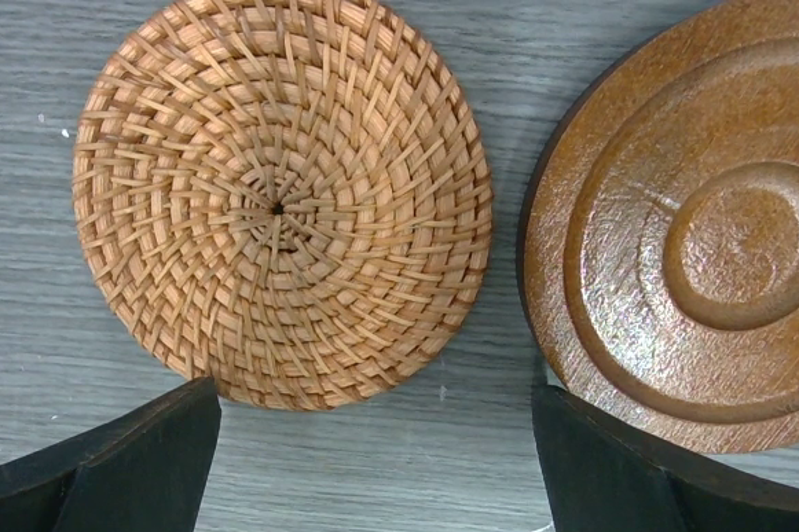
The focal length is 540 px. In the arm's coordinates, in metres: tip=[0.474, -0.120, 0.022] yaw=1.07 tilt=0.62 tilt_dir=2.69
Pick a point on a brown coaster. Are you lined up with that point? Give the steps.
Brown coaster: at (674, 219)
Spot straight below the gripper: (374, 393)
Gap right in the image ≈ 0.071 m
Gap up in the image ≈ 0.050 m
Image right, in the arm's axes = (cos(yaw), sin(yaw)) = (cos(1.07), sin(1.07)) = (0.480, 0.877)
Image up, in the arm's axes = (-sin(yaw), cos(yaw)) = (-0.877, 0.480)
Move = gap right × image right + gap up × image up = 0.071 × (0.480, 0.877) + 0.050 × (-0.877, 0.480) = (-0.010, 0.086) m
New position = tip + move = (0.474, -0.120) + (-0.010, 0.086) = (0.464, -0.034) m
Length of the move = √((-0.010)² + 0.086²) = 0.087 m
Lined up (within 0.02 m)? 0.087 ≥ 0.02, so no
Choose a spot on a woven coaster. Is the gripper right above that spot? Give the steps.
Woven coaster: at (282, 193)
Spot straight below the gripper: (374, 393)
Gap right in the image ≈ -0.023 m
Gap up in the image ≈ 0.053 m
Image right, in the arm's axes = (cos(yaw), sin(yaw)) = (cos(1.07), sin(1.07)) = (0.480, 0.877)
Image up, in the arm's axes = (-sin(yaw), cos(yaw)) = (-0.877, 0.480)
Move = gap right × image right + gap up × image up = -0.023 × (0.480, 0.877) + 0.053 × (-0.877, 0.480) = (-0.058, 0.005) m
New position = tip + move = (0.474, -0.120) + (-0.058, 0.005) = (0.416, -0.115) m
Length of the move = √((-0.058)² + 0.005²) = 0.058 m
Lined up (within 0.02 m)? 0.058 ≥ 0.02, so no
